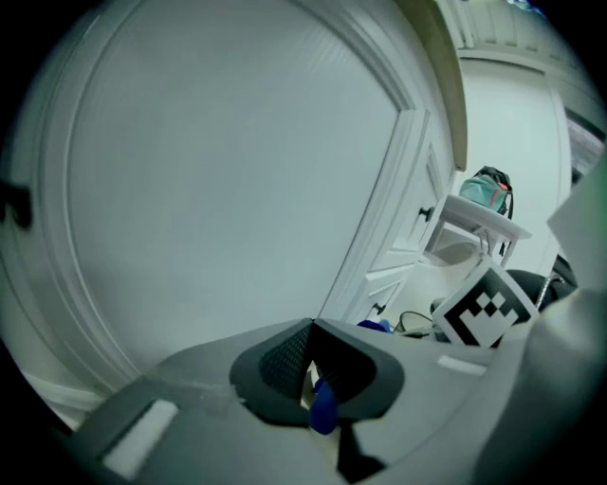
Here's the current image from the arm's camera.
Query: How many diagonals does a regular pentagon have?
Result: A regular pentagon has five diagonals.
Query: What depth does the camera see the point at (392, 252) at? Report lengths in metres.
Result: 0.195 meters
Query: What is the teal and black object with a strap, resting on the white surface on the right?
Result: It looks like a bag, probably a backpack.
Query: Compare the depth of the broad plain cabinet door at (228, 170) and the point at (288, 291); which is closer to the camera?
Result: the broad plain cabinet door at (228, 170)
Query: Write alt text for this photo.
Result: A fisheye view from a gripper facing a large white panelled door, with a small white table and a bag off to the right.
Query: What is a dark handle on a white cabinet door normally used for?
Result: It is used for pulling the door open and pushing it closed.
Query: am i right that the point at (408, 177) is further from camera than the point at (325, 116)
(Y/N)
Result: Y
